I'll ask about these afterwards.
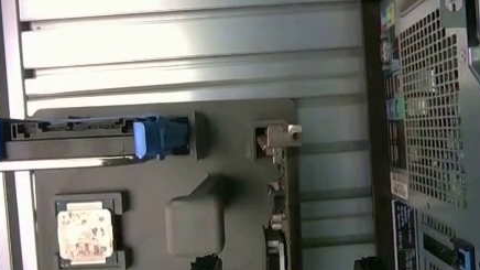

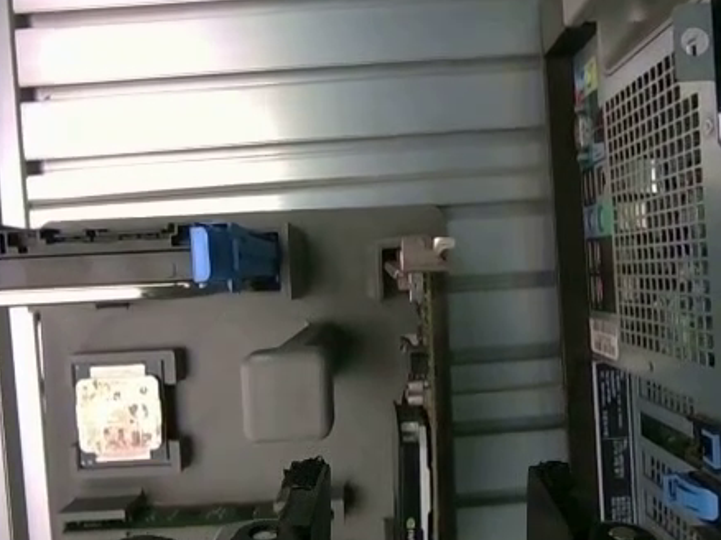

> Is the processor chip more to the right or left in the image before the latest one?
Left.
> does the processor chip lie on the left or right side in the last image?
Left.
